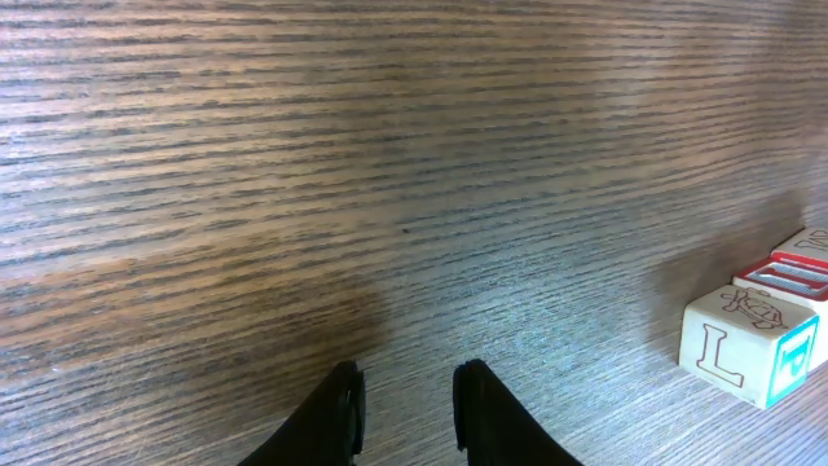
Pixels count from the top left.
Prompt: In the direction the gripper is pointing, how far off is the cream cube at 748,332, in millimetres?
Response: 44

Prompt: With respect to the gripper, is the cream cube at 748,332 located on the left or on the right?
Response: right

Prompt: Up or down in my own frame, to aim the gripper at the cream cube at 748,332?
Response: down

